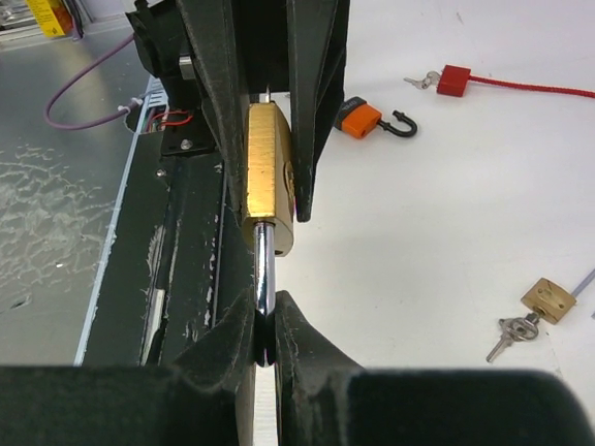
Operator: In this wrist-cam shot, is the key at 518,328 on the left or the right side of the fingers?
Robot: right
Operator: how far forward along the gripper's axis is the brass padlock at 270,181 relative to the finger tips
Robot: about 0.5 in
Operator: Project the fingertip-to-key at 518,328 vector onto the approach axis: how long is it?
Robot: about 3.0 in
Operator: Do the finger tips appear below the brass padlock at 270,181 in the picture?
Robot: yes
